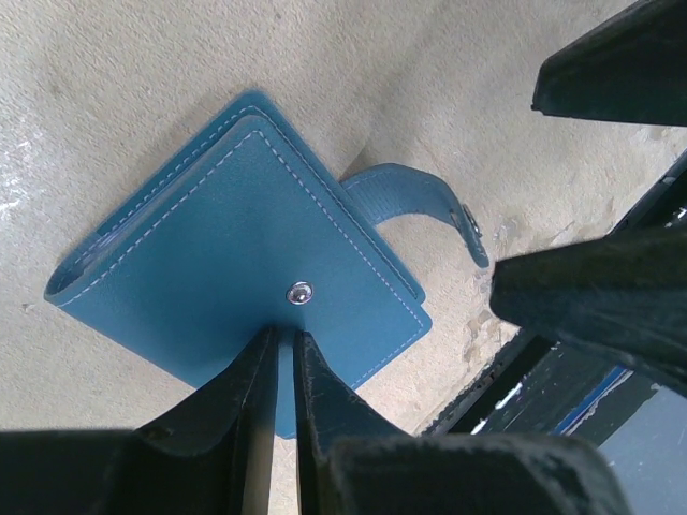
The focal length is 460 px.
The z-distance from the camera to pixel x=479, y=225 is 17.9cm.
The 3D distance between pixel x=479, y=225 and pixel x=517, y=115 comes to 4.1cm.
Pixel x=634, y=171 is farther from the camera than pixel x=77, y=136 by 9.0cm.
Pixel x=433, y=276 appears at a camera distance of 18.2cm.
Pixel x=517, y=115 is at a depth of 16.0cm.
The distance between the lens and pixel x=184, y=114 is 11.7cm.
